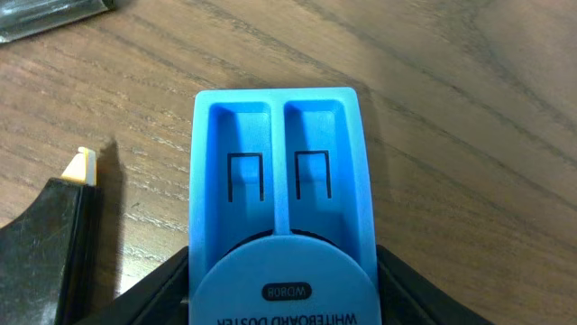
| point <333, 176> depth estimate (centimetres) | 9 |
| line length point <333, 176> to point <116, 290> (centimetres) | 8 |
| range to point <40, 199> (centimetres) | 9 |
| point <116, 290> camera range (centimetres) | 10 |
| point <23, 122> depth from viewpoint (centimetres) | 10 |
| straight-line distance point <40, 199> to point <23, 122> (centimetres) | 4 |
